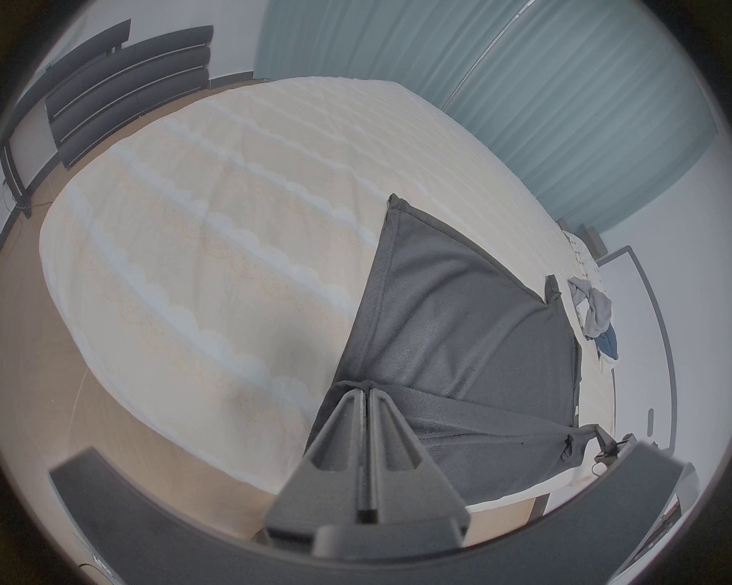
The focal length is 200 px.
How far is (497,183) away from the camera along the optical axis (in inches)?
21.50

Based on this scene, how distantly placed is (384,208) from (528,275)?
1.167 ft

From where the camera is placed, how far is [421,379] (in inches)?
6.01

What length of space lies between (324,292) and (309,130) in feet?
0.880

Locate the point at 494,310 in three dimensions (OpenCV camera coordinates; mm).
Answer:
(169, 25, 229)

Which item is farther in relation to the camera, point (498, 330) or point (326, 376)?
point (498, 330)

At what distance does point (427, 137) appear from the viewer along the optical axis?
0.433 metres

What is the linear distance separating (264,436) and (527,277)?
1.588 feet

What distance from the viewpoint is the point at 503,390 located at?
18.3 centimetres

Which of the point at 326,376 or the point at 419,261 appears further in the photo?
the point at 419,261

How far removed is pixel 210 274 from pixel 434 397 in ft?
0.634

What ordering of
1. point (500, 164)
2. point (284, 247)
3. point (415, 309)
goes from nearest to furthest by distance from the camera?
point (284, 247), point (415, 309), point (500, 164)

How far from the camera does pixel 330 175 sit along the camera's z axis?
0.213m

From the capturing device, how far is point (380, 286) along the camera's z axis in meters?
0.175

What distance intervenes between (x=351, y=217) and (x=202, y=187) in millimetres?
154

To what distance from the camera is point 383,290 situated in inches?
6.85

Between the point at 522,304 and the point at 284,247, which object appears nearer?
the point at 284,247

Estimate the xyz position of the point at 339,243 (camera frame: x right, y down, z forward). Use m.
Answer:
(-0.024, -0.045, 0.179)

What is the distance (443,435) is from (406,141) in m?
0.498

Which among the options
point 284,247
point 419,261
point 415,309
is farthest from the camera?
point 419,261

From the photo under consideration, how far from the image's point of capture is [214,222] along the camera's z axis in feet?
0.444

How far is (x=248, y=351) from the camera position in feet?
0.376

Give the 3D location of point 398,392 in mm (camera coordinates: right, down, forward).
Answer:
(24, 72, 131)
